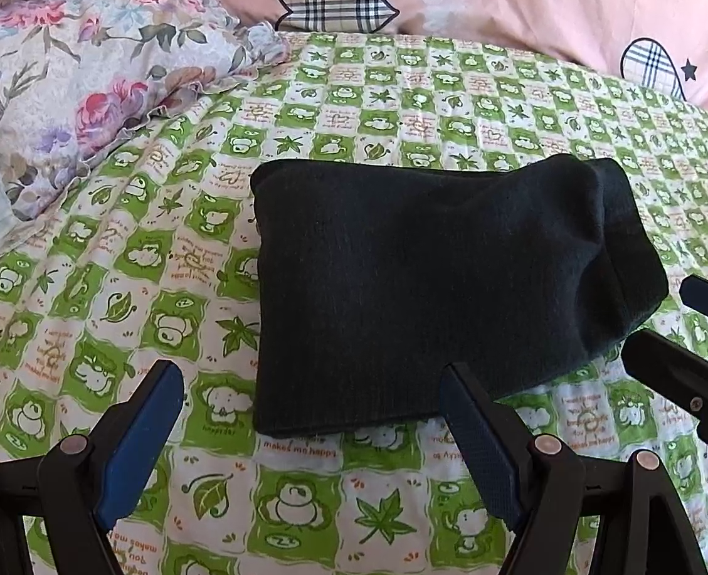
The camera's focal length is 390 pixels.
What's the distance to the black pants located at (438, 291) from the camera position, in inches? 6.8
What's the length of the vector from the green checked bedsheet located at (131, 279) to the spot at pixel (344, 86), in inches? 12.1
